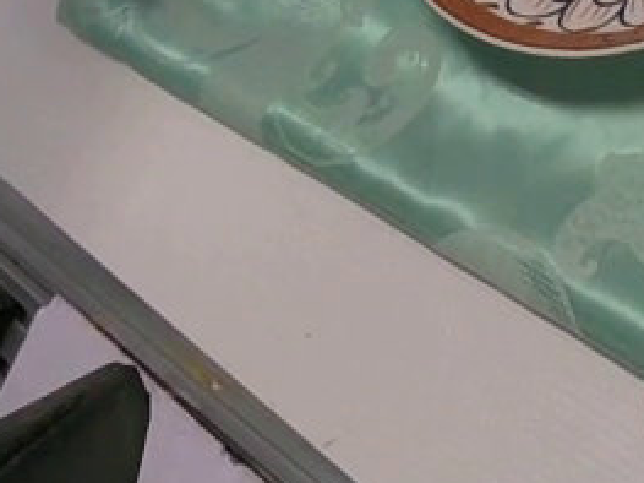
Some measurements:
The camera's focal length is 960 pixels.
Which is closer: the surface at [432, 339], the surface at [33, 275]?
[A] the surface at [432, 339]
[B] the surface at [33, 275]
A
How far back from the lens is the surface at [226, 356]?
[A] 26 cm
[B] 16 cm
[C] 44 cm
C
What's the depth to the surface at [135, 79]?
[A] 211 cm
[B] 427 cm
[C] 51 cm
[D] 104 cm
C
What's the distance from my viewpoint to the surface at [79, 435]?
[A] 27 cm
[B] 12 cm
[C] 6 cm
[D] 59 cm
B
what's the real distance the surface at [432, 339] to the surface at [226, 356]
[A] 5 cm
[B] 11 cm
B
